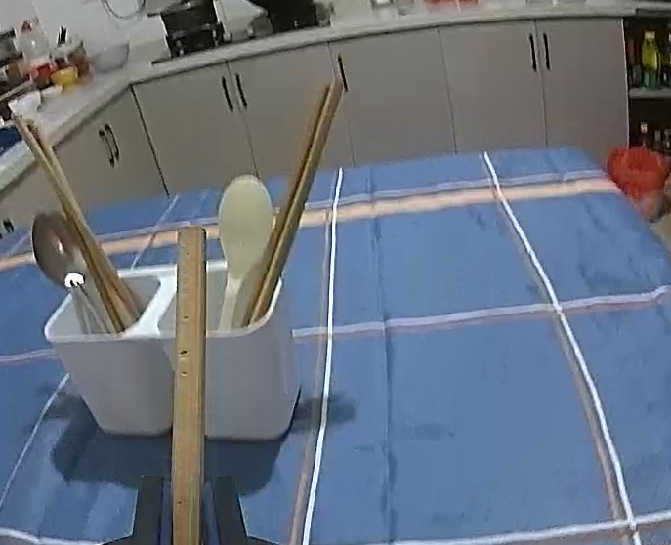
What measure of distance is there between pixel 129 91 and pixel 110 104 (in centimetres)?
21.5

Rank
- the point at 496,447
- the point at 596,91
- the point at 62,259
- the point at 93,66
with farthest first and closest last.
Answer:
1. the point at 93,66
2. the point at 596,91
3. the point at 62,259
4. the point at 496,447

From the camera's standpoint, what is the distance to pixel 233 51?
216.6cm

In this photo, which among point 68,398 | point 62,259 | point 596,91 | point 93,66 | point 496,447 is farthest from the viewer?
point 93,66

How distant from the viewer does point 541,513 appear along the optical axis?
0.30 meters

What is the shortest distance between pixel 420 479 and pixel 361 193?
410 mm

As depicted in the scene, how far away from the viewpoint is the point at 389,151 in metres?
2.35

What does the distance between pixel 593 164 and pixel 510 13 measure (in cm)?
166.4

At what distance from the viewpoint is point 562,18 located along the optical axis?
2.04 metres

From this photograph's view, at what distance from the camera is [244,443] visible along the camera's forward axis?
37.6 cm

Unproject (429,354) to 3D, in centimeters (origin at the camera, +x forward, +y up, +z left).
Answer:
(43.2, -5.7, -6.9)

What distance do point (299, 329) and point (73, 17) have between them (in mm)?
2693

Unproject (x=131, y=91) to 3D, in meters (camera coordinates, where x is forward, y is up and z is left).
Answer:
(2.200, 0.732, 0.768)

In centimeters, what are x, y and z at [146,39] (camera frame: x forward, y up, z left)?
(260.3, 112.7, 83.6)

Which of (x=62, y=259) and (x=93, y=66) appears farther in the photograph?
(x=93, y=66)

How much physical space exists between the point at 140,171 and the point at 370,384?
6.529 ft

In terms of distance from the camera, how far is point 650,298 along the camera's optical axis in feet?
1.46

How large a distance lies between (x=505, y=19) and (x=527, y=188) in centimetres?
171.7

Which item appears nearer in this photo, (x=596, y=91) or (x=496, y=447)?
(x=496, y=447)

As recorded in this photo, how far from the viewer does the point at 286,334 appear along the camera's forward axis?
372mm

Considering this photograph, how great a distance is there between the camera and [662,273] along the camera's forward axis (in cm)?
47.2

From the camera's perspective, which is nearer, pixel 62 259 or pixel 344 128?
pixel 62 259

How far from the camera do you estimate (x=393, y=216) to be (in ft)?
2.06
